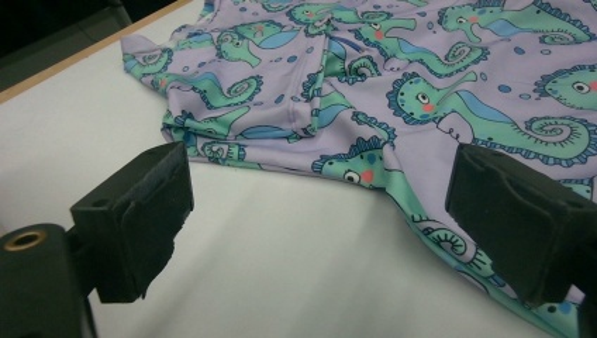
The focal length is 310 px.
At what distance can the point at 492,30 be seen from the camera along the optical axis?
0.253m

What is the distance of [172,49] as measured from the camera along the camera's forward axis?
1.074ft

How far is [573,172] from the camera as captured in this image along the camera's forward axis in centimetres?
15.7

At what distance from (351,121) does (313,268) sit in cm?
8.7

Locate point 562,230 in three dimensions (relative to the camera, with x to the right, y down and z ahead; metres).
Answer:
(0.054, 0.012, 0.062)

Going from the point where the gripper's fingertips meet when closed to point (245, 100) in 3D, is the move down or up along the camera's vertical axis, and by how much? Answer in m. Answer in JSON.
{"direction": "up", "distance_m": 0.053}

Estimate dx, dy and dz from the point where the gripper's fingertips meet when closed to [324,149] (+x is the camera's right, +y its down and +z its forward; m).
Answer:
(0.007, -0.014, 0.082)

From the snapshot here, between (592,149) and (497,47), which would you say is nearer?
(592,149)

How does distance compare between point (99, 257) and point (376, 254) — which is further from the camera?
point (376, 254)

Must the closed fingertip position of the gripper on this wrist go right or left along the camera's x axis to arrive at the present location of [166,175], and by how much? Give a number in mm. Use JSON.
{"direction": "left", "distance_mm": 47}

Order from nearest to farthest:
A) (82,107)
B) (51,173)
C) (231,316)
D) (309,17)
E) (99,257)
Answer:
(99,257) < (231,316) < (51,173) < (82,107) < (309,17)

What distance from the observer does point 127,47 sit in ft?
1.037

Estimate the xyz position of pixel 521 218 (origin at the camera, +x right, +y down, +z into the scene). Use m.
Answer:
(0.052, 0.012, 0.071)

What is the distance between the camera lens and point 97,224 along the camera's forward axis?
0.208 feet

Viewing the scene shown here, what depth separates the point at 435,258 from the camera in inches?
5.48

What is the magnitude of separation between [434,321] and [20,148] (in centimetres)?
32.3

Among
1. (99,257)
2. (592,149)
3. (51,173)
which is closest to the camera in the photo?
(99,257)

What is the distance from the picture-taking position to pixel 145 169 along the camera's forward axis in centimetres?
7.9

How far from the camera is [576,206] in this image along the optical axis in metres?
0.062

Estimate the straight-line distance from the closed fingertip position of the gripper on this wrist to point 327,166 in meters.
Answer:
0.065

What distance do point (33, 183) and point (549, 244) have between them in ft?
0.948

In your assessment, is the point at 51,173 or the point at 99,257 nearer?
the point at 99,257

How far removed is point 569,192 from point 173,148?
0.331 feet

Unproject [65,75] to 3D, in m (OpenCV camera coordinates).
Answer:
(-0.262, -0.106, 0.341)

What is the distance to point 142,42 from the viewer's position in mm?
314

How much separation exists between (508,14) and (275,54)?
200 mm

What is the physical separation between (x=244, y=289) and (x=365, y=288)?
0.056m
